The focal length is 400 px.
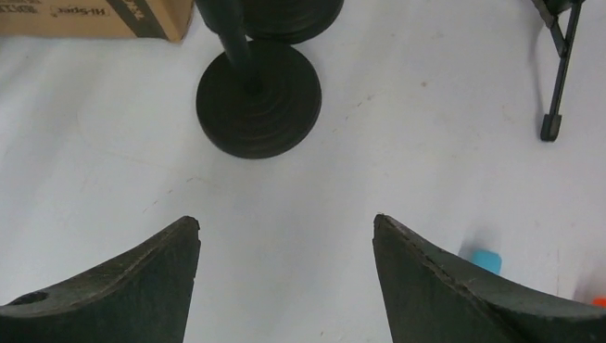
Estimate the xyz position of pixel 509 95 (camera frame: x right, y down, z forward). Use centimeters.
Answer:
(16.9, -6.2, 33.3)

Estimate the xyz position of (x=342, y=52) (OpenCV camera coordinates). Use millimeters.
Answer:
(35, -107, 361)

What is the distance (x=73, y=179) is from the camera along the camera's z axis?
0.347m

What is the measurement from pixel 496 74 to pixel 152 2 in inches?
11.58

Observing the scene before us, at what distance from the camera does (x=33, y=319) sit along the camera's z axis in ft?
0.167

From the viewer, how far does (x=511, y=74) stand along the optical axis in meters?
0.339

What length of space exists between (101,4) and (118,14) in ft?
0.050

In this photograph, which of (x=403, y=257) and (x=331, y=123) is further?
(x=331, y=123)

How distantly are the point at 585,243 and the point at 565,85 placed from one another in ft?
0.420

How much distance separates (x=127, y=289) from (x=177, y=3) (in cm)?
33.4

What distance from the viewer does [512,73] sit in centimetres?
33.9

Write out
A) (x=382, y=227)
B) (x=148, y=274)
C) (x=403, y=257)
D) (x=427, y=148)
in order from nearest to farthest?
(x=148, y=274), (x=403, y=257), (x=382, y=227), (x=427, y=148)

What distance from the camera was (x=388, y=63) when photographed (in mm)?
353

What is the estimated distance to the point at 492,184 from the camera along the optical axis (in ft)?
1.021

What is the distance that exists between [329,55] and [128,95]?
19.1 cm

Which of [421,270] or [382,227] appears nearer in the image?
[421,270]

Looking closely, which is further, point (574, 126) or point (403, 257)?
point (574, 126)

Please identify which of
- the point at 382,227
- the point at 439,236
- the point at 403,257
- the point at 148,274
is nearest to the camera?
the point at 148,274

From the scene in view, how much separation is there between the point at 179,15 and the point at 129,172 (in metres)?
0.151

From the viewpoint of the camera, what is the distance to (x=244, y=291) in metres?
0.302

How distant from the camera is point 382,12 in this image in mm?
371

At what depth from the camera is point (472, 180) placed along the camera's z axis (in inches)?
12.35

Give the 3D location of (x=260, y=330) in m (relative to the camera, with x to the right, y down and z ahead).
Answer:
(-0.032, 0.118, 0.292)
